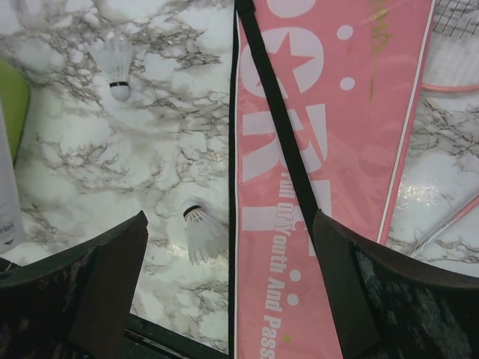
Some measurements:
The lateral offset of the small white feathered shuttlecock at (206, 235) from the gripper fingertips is 4 cm left.
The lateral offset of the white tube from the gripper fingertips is 29 cm left.
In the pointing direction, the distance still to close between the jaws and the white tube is 11 cm.
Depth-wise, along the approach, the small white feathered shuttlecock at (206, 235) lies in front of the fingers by 12 cm.
